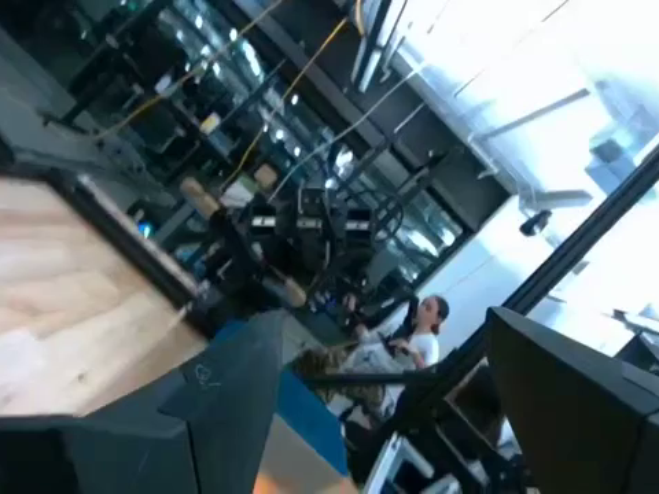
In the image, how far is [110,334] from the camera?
54.1 centimetres

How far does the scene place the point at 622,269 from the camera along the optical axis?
3252 mm

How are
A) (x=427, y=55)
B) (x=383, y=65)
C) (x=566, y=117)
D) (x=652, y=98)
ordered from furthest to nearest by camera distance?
(x=383, y=65) > (x=427, y=55) > (x=566, y=117) > (x=652, y=98)

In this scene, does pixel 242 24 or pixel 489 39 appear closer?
pixel 489 39

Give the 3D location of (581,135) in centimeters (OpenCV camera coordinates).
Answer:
(194.5, -86.4, 336.5)

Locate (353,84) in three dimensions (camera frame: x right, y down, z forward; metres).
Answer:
(0.242, -1.627, 4.445)

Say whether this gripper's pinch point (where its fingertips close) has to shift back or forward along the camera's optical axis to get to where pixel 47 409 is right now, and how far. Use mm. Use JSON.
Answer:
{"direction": "forward", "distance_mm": 266}

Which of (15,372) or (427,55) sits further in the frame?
(427,55)

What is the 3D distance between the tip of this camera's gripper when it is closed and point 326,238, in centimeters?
52.0

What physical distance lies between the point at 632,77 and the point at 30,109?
15.754 feet

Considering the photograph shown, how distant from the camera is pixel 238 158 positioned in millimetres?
4445

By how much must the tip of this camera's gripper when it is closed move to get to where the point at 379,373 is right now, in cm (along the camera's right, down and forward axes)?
(7.7, 20.6, 67.8)

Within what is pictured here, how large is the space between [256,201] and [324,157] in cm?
384.4

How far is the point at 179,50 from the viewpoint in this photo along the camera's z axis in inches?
177.08

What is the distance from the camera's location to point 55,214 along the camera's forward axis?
67.6 cm

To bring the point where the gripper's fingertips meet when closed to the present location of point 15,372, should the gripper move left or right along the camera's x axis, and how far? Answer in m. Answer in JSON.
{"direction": "left", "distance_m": 0.279}

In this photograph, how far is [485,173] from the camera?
456.8 cm

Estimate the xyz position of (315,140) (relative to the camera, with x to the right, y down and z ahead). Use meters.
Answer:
(-0.142, -1.061, 4.451)

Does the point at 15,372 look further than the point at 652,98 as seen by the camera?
No

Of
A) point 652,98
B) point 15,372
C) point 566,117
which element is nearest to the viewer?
point 15,372

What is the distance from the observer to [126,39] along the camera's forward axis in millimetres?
4510

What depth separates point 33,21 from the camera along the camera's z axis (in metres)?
4.734

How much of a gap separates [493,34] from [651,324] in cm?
238.9

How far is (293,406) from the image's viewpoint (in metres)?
0.770

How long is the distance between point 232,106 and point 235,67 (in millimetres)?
390

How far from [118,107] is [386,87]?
2729mm

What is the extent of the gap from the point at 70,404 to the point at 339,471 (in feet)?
1.232
